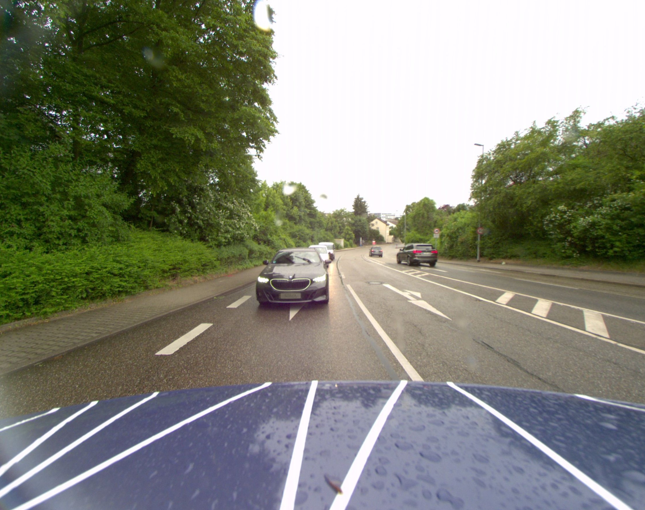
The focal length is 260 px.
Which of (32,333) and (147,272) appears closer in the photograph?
(32,333)

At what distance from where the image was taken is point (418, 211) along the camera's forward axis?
49.0m

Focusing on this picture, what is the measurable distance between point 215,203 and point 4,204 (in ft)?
31.2

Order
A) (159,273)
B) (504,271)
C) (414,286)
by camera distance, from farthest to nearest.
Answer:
(504,271) > (414,286) > (159,273)

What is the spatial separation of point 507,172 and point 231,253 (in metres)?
18.9

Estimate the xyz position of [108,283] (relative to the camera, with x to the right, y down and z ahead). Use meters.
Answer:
(-5.37, 0.72, 6.48)

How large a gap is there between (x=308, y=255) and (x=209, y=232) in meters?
6.42

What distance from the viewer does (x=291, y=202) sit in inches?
1833

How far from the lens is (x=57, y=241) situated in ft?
19.7

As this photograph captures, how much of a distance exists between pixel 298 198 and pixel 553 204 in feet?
133

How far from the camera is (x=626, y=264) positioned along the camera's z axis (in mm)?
13274

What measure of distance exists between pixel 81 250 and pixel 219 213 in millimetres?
6465

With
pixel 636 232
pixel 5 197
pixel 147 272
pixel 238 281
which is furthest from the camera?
pixel 636 232

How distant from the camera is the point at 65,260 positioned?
5.85m

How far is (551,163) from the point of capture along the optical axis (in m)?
16.6

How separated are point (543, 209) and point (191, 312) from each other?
20.2 meters

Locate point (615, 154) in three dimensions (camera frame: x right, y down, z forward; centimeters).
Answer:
(1619, -558, 1495)

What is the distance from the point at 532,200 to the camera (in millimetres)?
16673

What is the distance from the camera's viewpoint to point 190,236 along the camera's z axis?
486 inches

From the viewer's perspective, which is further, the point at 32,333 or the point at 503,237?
the point at 503,237

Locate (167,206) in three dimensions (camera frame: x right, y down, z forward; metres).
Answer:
(-8.14, -2.56, 13.52)

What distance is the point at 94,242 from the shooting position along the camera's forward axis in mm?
6526

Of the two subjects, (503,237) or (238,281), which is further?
(503,237)
